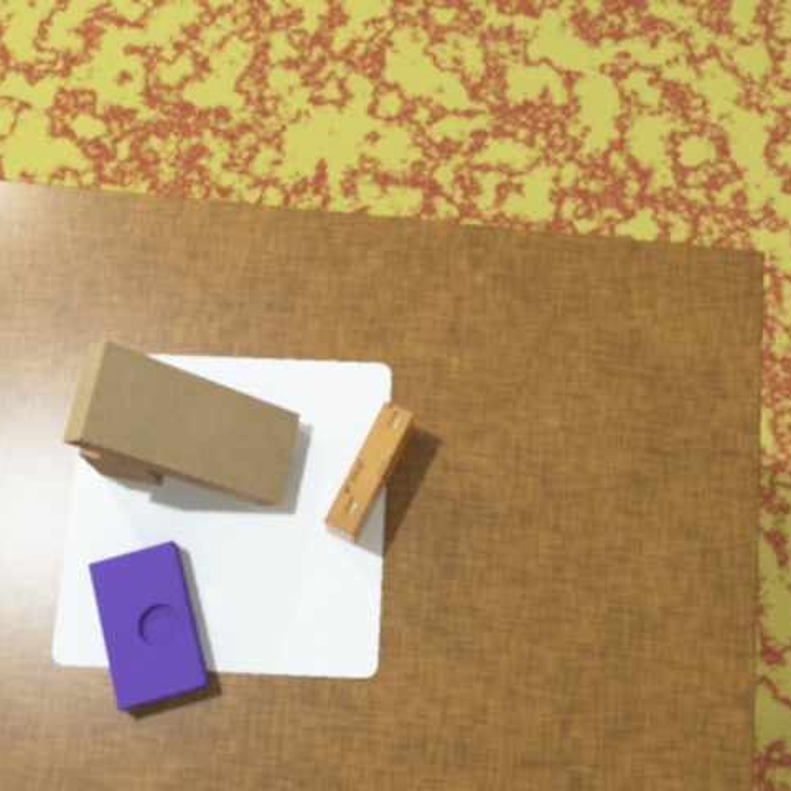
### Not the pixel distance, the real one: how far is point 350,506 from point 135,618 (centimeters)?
21.8 cm.

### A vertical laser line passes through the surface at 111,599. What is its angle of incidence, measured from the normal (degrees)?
0 degrees.

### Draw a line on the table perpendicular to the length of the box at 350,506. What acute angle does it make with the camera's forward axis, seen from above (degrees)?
64 degrees.

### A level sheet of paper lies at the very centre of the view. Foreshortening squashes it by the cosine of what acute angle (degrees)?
17 degrees.

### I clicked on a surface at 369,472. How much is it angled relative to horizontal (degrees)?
1 degree.

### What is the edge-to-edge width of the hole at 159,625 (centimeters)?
3.9 cm.

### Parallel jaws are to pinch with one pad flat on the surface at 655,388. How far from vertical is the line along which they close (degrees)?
0 degrees.

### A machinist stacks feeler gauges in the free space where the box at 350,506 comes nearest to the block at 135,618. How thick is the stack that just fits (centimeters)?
13.8 cm.

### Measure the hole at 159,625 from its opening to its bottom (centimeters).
0.8 cm.

